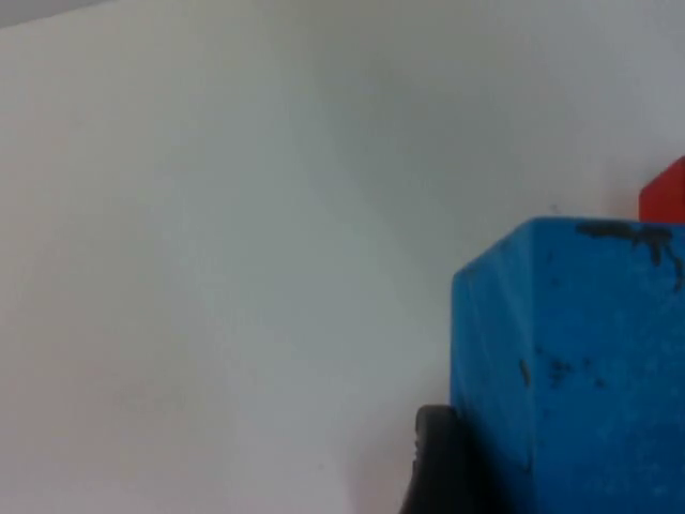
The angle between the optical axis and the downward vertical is 24 deg.
